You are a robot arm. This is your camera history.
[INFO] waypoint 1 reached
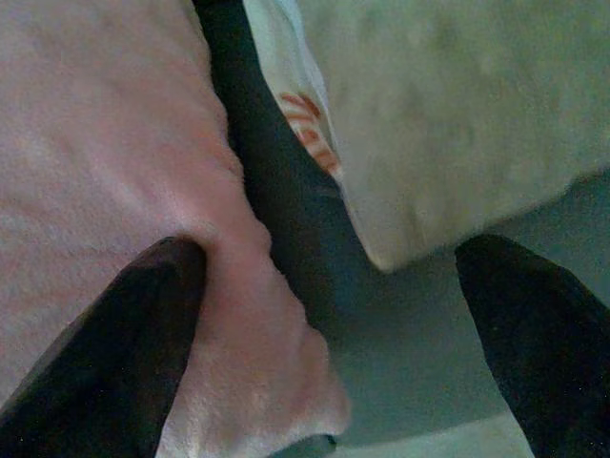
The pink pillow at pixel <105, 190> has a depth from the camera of 9.3 cm.
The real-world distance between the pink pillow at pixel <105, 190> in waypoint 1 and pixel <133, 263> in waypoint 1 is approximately 2.6 cm.
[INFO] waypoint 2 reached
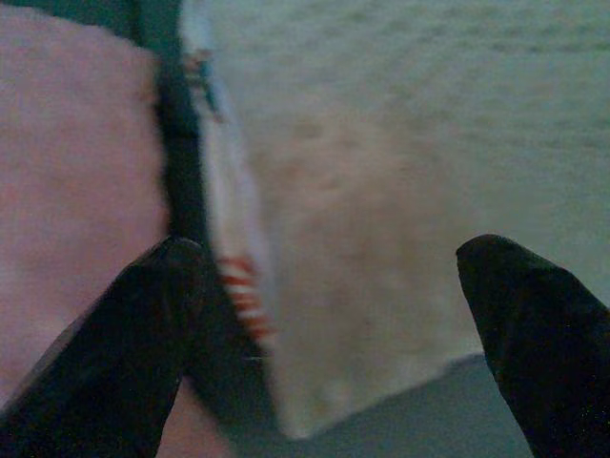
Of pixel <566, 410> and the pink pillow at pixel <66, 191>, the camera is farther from the pink pillow at pixel <66, 191>.
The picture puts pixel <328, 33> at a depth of 17.8 cm.
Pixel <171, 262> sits 8.2 cm from the camera.
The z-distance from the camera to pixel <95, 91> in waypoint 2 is 21.1 cm.
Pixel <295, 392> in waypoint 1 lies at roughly 10.4 cm from the camera.
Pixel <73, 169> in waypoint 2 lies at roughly 18.2 cm from the camera.
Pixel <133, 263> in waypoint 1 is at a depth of 7.9 cm.
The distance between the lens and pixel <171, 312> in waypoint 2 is 7.7 cm.
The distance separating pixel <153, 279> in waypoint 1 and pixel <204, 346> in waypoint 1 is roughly 3.0 cm.
